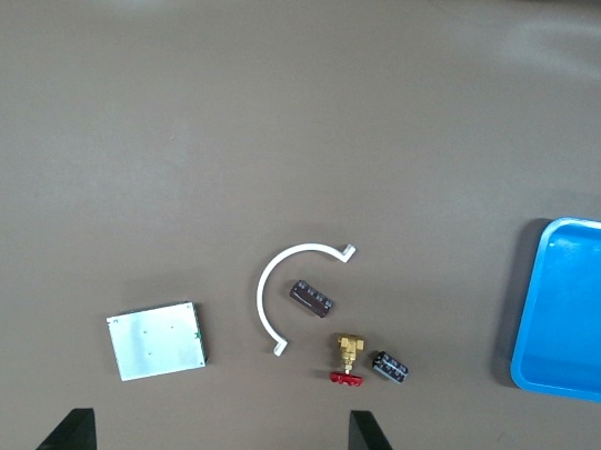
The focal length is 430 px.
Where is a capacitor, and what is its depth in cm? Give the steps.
Position in the image: (314, 297)
Edges: (292, 285), (328, 311)
Apparent span = sqrt((328 - 292)^2 + (311 - 285)^2) = 44 px
Actual span: about 6.6 cm
Distance from the camera = focal length * actual span / apparent span = 430 * 6.6 / 44 = 64.5 cm
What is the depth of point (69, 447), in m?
0.129
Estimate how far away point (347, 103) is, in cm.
63.3
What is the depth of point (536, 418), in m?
0.681
